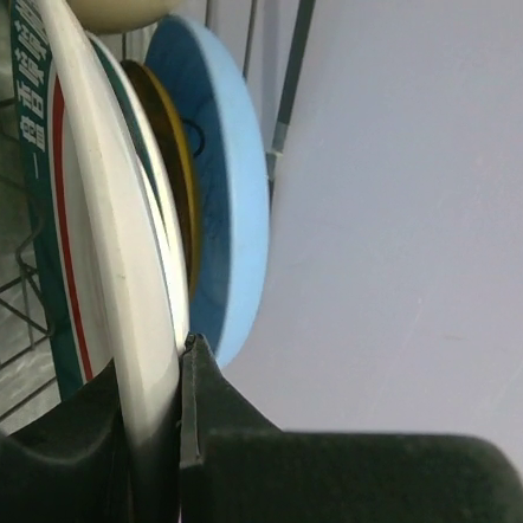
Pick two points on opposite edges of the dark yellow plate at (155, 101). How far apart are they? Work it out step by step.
True span ≈ 10.2 cm
Edges: (144, 65), (201, 259)
Apparent span = √((201 − 144)² + (259 − 65)²) = 202 px
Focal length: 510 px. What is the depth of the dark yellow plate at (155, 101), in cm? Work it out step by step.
Depth = focal length × true span ÷ apparent span = 510 × 10.2 ÷ 202 = 25.8 cm
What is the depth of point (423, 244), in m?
0.326
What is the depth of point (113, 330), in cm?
10.3
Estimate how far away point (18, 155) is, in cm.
30.5
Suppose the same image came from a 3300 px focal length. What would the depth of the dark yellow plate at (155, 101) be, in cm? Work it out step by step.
Depth = focal length × true span ÷ apparent span = 3300 × 10.2 ÷ 202 = 166.6 cm
